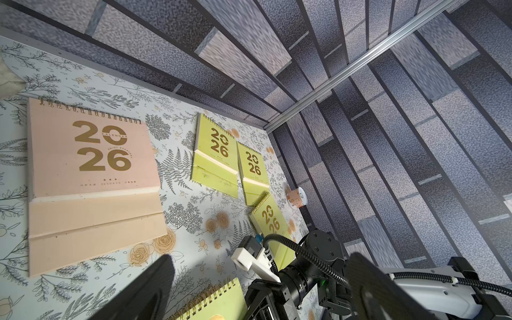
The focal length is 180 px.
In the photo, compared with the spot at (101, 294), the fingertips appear higher.
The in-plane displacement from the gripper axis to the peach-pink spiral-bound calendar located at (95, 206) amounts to 23.0 cm to the left and 8.1 cm down.
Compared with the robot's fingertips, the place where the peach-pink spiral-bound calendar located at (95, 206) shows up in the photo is higher.
